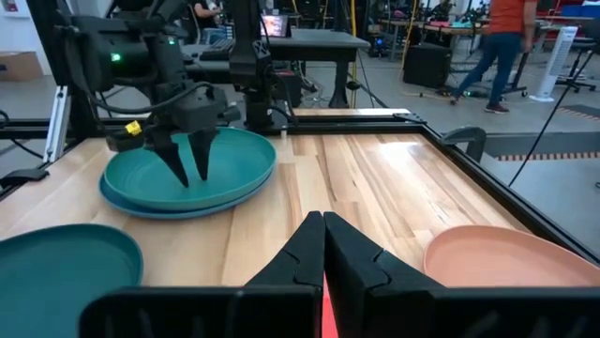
**To point the jaws dead-on at the orange-tan plate at (x=478, y=254), how much should they move horizontally and vertically in the gripper's own frame (meters)? Use a full sentence.**
Aiming the tool tip at the orange-tan plate at (x=478, y=254) without moving forward requires 0.198 m right and 0.158 m down.

**Is the teal plate at (x=141, y=177) less than 0.58 m from where the fingers end?**
yes

**How far in front of the end effector tip, along its axis, is the orange-tan plate at (x=478, y=254) (meters)? Use a full sentence.**
The fingertips would draw even with the orange-tan plate at (x=478, y=254) after a forward move of 0.197 m.

